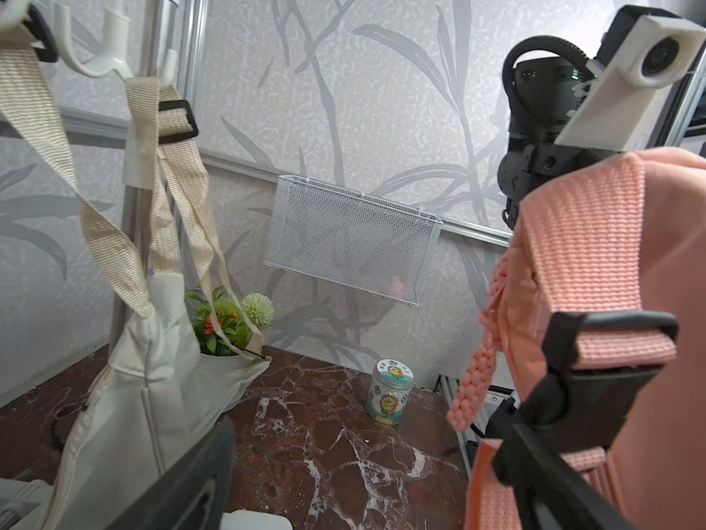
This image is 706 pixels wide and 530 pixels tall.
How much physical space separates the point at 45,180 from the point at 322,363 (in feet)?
1.904

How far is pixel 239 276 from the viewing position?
0.835 m

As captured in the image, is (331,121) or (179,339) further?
(331,121)

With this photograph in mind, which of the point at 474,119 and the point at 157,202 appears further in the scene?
the point at 474,119

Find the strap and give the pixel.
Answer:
(584, 229)

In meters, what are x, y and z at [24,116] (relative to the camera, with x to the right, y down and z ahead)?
(-0.168, -0.071, 0.173)

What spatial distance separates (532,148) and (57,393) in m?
0.710

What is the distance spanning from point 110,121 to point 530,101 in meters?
0.634

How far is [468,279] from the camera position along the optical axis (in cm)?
78.1

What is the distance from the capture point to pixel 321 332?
850 mm

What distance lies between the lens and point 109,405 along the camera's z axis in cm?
24.0

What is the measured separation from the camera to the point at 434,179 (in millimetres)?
736

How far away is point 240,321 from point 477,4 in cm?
74.7

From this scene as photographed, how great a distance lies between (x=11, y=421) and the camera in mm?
470

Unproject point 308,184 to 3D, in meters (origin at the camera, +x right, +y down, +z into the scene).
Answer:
(-0.097, -0.168, 0.724)

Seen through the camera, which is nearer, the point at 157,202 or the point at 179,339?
the point at 157,202

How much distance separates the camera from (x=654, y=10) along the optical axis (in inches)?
7.00

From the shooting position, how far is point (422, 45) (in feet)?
2.218
